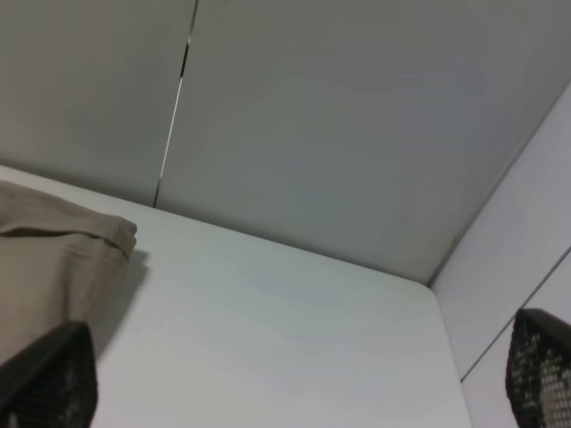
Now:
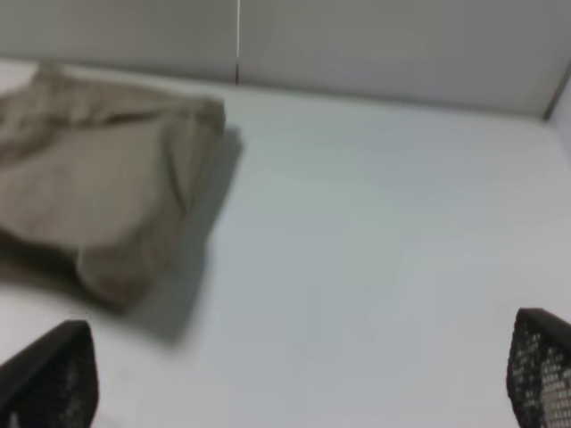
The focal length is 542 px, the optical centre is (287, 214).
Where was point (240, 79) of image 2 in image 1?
[158, 201]
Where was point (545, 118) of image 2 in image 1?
[428, 284]
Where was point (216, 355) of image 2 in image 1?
out of view
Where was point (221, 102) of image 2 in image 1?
[134, 228]
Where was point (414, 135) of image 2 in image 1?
[313, 282]
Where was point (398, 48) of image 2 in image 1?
[309, 202]
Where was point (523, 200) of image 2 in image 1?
[400, 364]
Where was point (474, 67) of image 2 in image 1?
[373, 230]
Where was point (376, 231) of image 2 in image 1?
[262, 380]
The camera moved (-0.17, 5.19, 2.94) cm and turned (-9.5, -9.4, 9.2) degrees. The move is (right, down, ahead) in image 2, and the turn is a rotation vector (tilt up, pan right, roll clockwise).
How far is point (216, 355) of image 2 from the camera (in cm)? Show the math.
Same point in image 1: out of view, so can't triangulate
Depth by eye ≈ 41.0 cm
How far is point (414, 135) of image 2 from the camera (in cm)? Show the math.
Same point in image 1: (313, 282)
Lens distortion: small
With the camera's turn undone = (313, 282) rotated by (9.5, 9.4, -9.2) degrees = (407, 180)
Disparity in y = 180 − 135 = 45 px
Pixels from centre = 180 − 214 = -34 px
Depth = (focal length × move down − pixels from centre × move ahead) / disparity = (542 × 5.19 − (-34) × 2.94) / 45 = (2812.98 − (-99.96)) / 45 = 2912.94 / 45 = 64.7 cm
